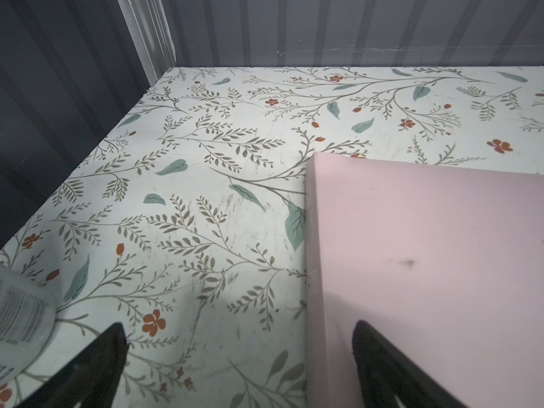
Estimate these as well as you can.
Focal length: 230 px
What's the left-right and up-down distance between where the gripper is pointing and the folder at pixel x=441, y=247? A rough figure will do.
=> 12 centimeters right and 1 centimeter up
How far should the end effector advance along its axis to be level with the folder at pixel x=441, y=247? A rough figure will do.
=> 4 centimeters
